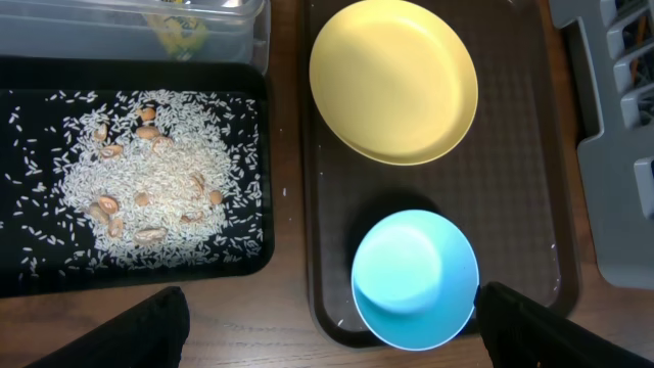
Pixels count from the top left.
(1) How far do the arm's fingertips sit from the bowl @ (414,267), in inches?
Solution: 10in
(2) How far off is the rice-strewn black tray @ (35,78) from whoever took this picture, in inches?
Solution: 11in
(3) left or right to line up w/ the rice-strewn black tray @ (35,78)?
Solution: left
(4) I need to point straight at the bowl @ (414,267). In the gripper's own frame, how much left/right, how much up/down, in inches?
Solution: 3in to the right, 6in down
